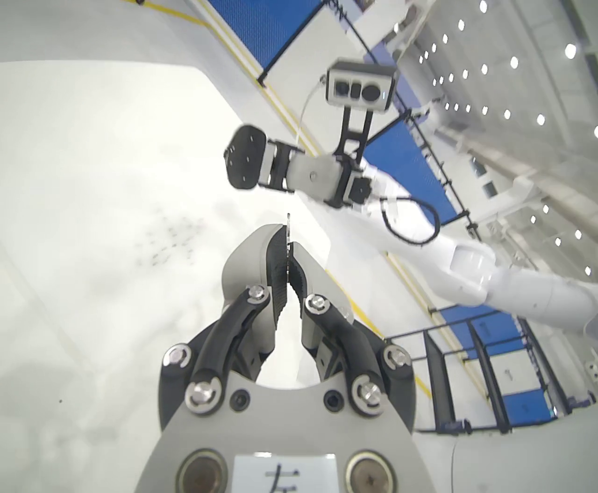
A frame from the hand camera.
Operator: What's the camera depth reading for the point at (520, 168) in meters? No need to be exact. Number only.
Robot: 3.8
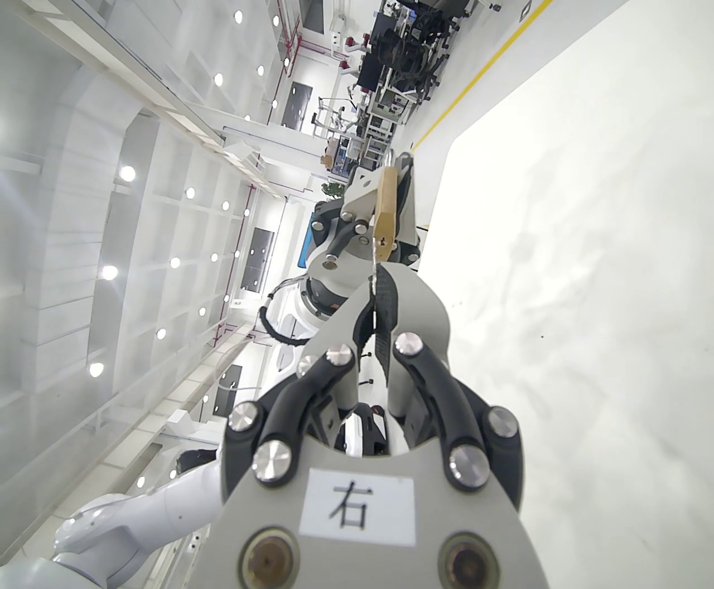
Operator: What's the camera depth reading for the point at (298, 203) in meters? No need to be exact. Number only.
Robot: 6.6
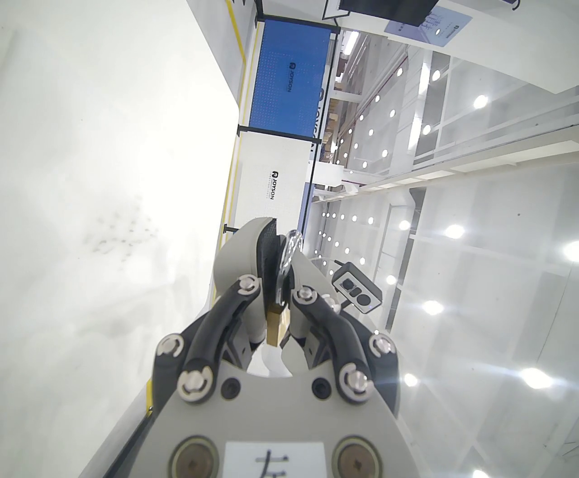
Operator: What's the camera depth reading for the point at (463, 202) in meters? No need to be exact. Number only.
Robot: 4.4
